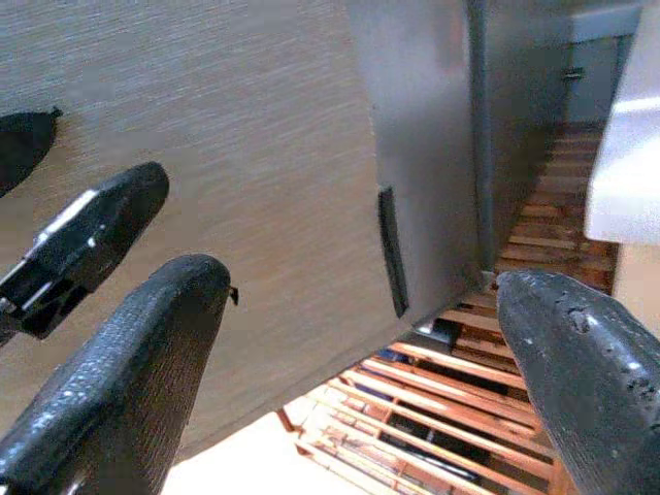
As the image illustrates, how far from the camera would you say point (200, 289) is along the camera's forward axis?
8.4 cm

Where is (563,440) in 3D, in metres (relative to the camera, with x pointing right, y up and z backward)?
(0.042, -0.035, -0.074)

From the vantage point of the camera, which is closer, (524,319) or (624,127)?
(524,319)

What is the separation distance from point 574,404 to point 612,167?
23.0cm

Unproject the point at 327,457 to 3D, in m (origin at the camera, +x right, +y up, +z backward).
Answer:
(-0.005, -0.458, -0.888)

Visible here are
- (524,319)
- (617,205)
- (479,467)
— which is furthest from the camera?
(479,467)

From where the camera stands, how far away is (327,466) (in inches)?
34.66

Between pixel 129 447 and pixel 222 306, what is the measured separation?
0.124ft

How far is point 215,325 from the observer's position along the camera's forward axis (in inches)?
3.38

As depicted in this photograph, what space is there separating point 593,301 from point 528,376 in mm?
22

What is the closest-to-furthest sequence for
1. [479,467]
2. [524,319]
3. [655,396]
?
[655,396] < [524,319] < [479,467]

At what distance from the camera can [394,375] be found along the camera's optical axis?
0.680 metres

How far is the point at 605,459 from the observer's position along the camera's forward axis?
0.214 ft

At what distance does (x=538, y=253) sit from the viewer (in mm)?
498

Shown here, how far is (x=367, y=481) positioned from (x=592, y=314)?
2.968ft

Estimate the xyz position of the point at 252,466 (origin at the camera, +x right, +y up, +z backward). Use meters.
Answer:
(-0.170, -0.490, -0.912)

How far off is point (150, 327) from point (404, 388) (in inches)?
26.37

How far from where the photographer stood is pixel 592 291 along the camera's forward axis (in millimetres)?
77

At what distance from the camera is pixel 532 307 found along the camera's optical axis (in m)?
0.081

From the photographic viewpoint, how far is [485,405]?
23.60 inches

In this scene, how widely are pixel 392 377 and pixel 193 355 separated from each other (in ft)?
2.196

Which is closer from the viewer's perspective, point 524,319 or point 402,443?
point 524,319

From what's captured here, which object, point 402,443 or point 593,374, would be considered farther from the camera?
point 402,443
